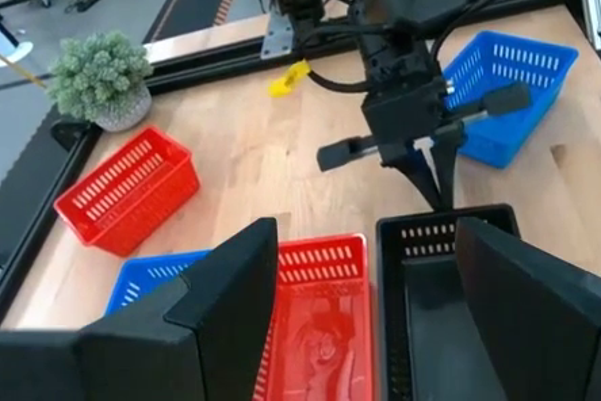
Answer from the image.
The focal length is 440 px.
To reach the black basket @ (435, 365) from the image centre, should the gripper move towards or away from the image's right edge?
towards

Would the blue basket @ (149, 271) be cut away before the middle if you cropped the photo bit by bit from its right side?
no

